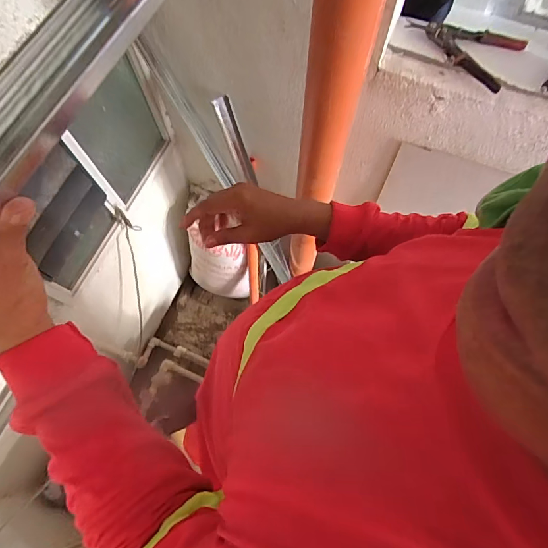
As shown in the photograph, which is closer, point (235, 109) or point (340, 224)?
point (340, 224)

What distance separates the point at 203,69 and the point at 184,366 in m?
1.227

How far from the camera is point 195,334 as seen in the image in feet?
6.285

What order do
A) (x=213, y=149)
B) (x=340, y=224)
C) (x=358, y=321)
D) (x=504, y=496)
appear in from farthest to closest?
(x=213, y=149), (x=340, y=224), (x=358, y=321), (x=504, y=496)

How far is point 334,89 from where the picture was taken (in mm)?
663

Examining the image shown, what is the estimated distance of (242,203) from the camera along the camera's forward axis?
45.0 cm

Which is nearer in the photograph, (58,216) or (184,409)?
(58,216)

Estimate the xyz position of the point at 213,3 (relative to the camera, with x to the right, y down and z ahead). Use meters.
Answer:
(-0.124, -0.556, 0.760)

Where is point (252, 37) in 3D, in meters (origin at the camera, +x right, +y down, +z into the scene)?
(-0.047, -0.524, 0.819)

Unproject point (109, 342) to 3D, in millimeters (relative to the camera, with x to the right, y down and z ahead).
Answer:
(-778, 323, 1752)

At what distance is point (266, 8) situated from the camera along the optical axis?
0.748m

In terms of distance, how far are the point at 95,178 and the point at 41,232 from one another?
20.6cm

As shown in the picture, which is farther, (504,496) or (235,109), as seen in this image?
(235,109)

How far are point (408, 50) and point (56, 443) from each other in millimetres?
866

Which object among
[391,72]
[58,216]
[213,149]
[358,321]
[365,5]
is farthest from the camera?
[213,149]

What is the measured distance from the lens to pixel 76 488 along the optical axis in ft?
0.911

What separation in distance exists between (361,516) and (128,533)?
211mm

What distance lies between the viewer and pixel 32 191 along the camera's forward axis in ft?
2.665

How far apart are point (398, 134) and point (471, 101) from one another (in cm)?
18.5

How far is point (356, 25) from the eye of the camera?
544 millimetres

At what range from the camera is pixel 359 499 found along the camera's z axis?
153mm

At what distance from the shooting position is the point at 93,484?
27.7cm

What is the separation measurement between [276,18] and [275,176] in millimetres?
495
